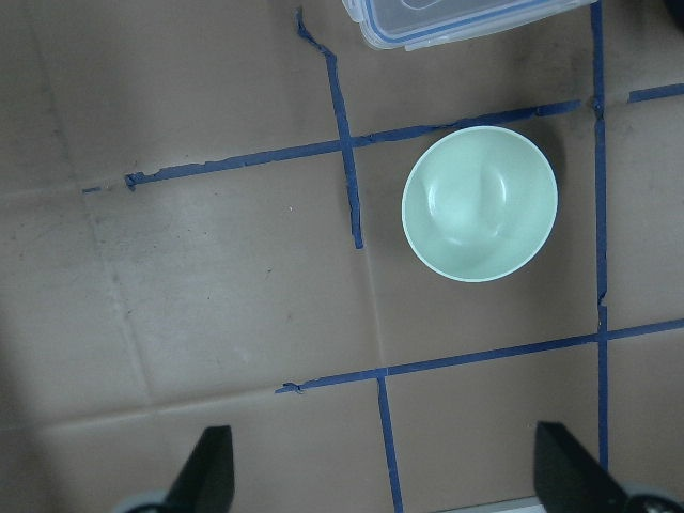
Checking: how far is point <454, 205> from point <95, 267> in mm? 352 mm.
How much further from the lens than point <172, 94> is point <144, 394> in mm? 78 mm.
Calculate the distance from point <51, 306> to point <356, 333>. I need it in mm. 304 mm.
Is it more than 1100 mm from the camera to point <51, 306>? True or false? False.
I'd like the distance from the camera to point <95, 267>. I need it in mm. 479 mm.
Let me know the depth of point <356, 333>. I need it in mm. 508 mm.
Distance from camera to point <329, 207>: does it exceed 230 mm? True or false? True.
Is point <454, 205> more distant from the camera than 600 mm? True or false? False.
